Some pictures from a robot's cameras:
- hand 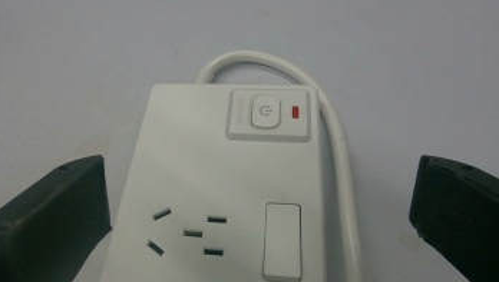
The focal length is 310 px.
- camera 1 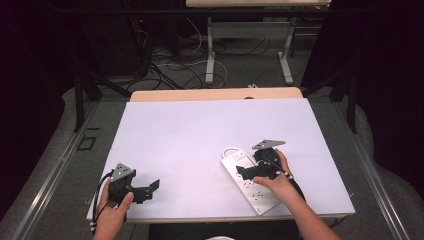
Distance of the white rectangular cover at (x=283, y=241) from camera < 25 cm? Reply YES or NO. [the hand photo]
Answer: YES
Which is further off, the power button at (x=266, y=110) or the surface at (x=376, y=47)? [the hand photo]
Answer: The surface at (x=376, y=47)
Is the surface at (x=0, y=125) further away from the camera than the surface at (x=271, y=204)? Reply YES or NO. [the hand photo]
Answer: YES
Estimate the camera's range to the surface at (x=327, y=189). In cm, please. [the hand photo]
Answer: ~15.3 cm
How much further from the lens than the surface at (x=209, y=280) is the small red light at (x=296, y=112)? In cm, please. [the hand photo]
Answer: ~3.1 cm
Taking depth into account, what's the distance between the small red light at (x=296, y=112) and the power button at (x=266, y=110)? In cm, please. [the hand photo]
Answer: ~1.4 cm
